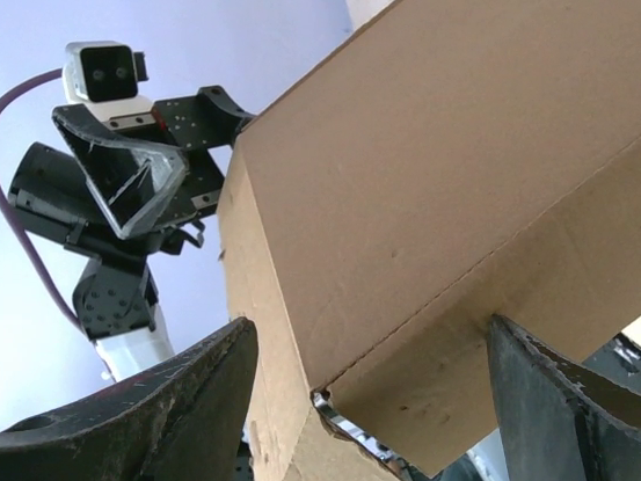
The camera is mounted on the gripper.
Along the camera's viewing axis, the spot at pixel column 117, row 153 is 36 centimeters out.
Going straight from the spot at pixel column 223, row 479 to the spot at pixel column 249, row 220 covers 15 centimeters.
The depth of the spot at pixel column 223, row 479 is 12 centimeters.
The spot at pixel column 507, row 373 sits 12 centimeters from the camera.
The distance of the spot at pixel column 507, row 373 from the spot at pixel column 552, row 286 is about 4 centimeters.
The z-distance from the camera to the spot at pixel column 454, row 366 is 14 centimeters.
